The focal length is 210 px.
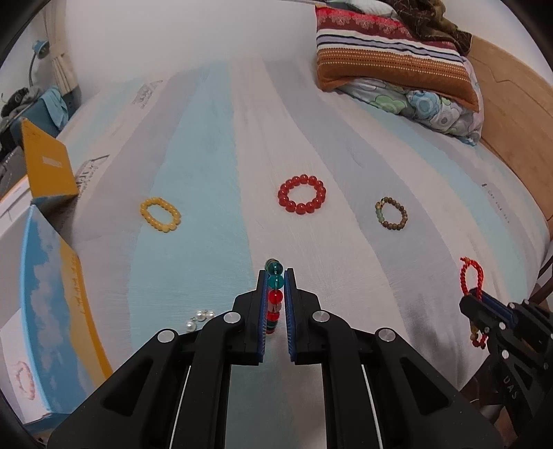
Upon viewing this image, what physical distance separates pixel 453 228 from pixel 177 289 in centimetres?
43.7

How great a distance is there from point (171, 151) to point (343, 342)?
43.5cm

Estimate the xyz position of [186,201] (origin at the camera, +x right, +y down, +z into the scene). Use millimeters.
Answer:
(-128, -38, 286)

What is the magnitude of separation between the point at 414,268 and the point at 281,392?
8.66 inches

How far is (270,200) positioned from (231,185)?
0.07m

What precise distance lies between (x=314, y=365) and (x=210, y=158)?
355 mm

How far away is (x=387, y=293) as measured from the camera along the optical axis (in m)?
0.21

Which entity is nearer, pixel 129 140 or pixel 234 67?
pixel 129 140

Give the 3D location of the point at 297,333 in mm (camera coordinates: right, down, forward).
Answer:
(8, 39, 71)

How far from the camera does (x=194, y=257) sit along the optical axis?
23.2 cm

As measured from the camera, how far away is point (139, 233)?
247mm

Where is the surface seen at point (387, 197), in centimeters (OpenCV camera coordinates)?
(17.9, -4.7, 30.3)

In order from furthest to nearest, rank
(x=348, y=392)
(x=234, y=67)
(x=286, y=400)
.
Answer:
(x=234, y=67), (x=286, y=400), (x=348, y=392)

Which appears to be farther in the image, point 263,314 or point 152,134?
point 152,134

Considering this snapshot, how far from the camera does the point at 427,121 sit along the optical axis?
0.57 meters

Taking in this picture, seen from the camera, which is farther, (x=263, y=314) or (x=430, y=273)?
(x=430, y=273)

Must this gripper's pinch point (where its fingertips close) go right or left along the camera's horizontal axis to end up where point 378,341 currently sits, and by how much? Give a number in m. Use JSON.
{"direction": "right", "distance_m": 0.036}

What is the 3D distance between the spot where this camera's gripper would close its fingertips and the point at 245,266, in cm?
10.4

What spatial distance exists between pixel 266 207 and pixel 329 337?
23.2 centimetres

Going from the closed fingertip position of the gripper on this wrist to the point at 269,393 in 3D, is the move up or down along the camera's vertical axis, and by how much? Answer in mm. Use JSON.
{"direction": "down", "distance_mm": 117}

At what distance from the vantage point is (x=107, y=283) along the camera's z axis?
19.7 cm

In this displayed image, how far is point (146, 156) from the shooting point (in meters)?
0.37

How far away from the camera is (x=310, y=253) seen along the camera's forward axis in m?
0.24

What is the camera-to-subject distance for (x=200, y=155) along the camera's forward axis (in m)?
0.36

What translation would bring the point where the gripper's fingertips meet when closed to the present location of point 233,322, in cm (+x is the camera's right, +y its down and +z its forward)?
(-1.5, 0.0, -5.8)

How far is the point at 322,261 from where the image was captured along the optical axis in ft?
0.78

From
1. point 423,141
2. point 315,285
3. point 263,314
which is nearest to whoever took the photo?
point 263,314
